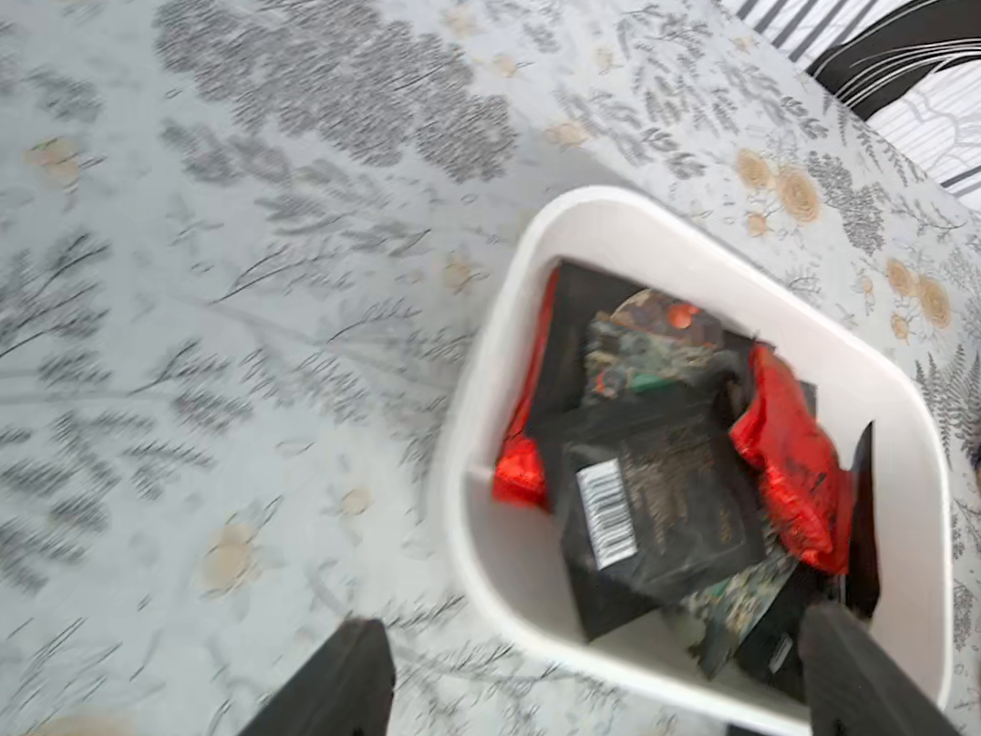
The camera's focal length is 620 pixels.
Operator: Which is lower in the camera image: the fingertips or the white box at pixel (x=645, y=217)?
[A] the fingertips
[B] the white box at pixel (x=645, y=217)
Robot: A
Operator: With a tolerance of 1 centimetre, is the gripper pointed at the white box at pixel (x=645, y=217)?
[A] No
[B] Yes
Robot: A
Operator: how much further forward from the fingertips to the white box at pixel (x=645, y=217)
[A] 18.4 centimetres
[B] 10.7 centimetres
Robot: A
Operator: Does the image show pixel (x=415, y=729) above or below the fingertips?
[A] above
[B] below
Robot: B
